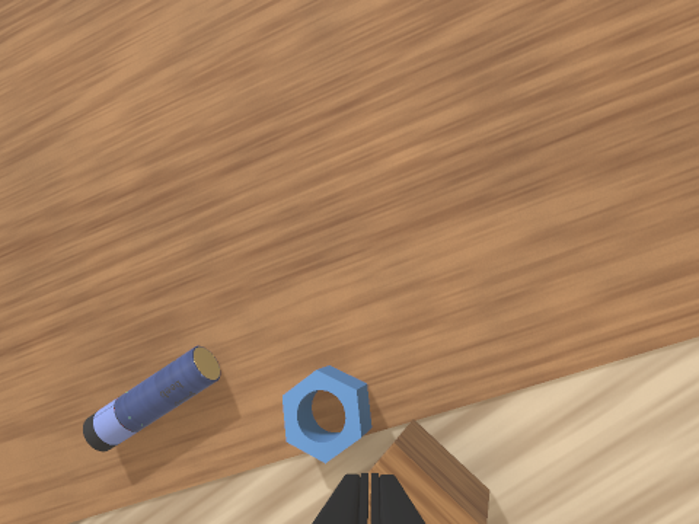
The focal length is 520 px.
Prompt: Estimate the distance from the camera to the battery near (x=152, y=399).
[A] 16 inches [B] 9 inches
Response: [B]

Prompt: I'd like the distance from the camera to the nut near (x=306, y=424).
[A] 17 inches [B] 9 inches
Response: [B]

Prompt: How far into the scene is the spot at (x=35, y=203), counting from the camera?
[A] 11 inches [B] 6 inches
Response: [A]

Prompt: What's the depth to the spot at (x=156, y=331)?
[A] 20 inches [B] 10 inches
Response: [B]

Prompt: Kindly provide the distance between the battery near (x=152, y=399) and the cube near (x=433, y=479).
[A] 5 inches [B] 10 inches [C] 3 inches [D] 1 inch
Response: [A]

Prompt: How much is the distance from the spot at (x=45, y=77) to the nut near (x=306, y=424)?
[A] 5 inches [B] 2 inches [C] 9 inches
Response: [C]

